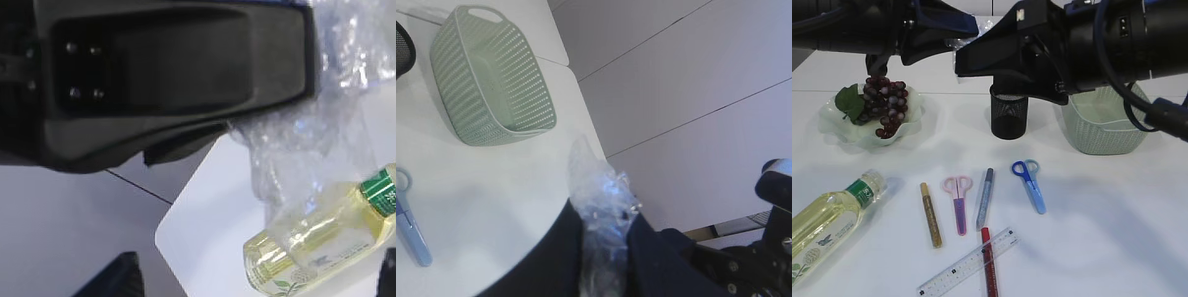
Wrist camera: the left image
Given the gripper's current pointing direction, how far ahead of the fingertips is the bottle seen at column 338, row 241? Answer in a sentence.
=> Looking down the gripper's axis, the fingertips are behind the bottle seen at column 338, row 241 by 27.6 centimetres.
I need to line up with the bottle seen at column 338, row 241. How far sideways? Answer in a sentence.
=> The off-center distance of the bottle seen at column 338, row 241 from the gripper centerline is 8.1 centimetres to the right.
